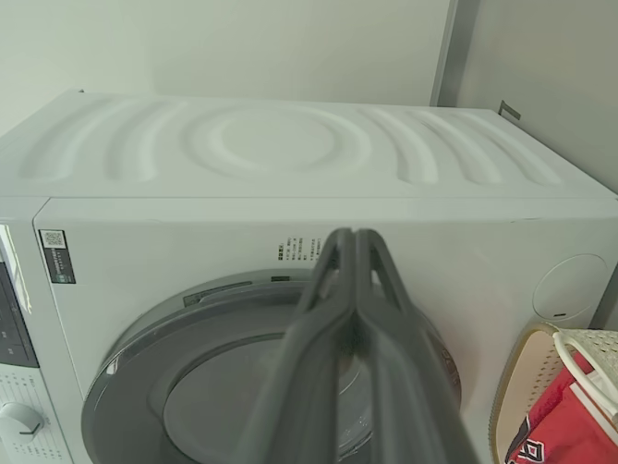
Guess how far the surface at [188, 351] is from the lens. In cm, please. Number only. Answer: 47.3
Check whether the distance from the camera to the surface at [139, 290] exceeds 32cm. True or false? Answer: True
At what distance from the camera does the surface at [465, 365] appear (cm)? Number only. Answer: 58.5
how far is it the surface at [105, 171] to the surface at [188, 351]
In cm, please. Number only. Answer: 19.5
